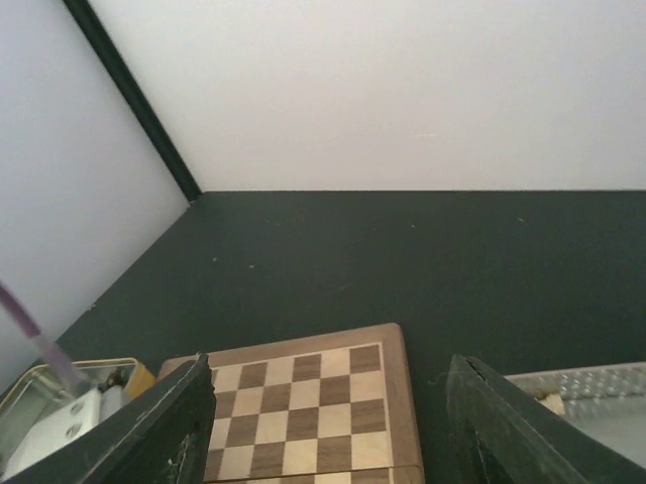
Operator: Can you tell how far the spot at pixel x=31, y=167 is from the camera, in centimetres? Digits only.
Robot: 65.2
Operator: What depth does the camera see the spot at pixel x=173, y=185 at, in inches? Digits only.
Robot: 35.1
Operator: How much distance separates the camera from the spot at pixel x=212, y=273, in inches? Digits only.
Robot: 24.9
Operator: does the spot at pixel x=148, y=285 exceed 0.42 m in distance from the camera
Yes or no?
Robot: Yes.
